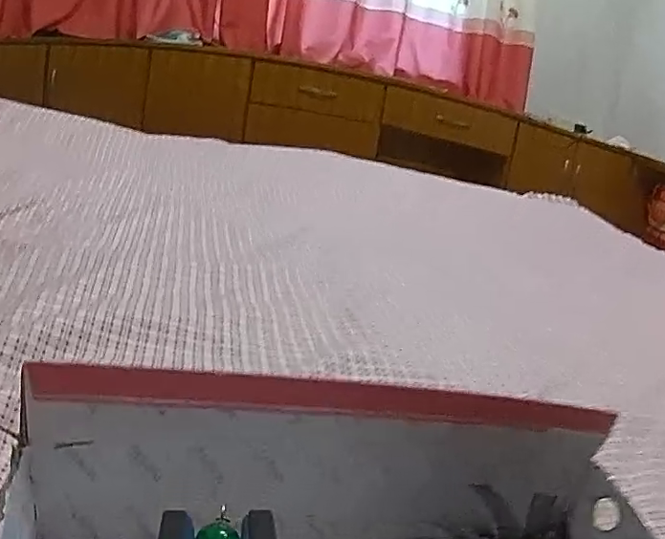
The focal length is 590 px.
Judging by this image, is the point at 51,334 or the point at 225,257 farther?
the point at 225,257

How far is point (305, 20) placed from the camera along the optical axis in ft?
7.848

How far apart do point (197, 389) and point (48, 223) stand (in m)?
0.449

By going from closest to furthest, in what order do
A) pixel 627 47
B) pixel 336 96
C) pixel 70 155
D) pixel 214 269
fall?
pixel 214 269
pixel 70 155
pixel 336 96
pixel 627 47

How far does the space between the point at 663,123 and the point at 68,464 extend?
9.788 feet

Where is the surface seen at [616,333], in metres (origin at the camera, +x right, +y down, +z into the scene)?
(0.335, 0.057, 0.630)

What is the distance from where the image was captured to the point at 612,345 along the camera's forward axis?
0.581 metres

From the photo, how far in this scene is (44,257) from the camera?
1.570 feet

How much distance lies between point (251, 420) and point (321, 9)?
2.495m

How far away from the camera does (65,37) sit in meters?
1.917

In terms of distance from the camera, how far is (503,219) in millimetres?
1060

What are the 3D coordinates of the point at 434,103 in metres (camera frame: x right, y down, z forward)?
(0.431, -0.681, 2.320)

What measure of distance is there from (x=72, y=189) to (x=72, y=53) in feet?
5.016

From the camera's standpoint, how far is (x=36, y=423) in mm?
190

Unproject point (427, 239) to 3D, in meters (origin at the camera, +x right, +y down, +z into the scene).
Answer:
(0.129, -0.043, 0.794)

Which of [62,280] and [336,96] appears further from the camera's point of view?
[336,96]

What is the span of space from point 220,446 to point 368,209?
2.245 feet

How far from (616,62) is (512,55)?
72.4cm

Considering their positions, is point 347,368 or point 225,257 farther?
point 225,257

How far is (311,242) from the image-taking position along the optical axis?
0.668 m

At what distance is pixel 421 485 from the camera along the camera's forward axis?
247 millimetres

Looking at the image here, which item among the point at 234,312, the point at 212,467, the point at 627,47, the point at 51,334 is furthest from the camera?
the point at 627,47

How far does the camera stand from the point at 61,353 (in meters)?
0.331
